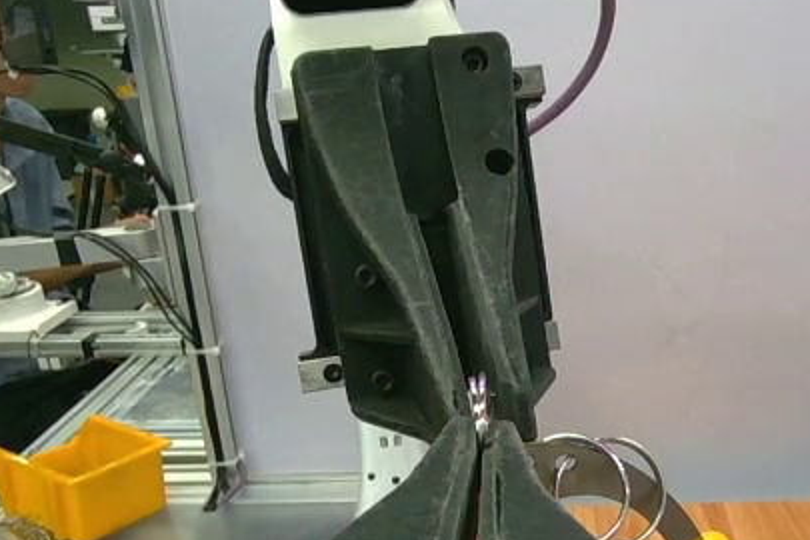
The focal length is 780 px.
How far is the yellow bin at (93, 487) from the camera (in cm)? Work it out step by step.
Real size ≈ 18.1 cm
Edges: (2, 509), (160, 458)
Size in pixels = √((160 - 2)² + (509 - 458)²) = 166 px
Depth = focal length × real size / size in pixels = 780 × 18.1 / 166 = 85.0 cm
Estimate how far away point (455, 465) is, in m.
0.12
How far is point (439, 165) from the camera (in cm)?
21.0
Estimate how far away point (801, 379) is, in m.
0.88
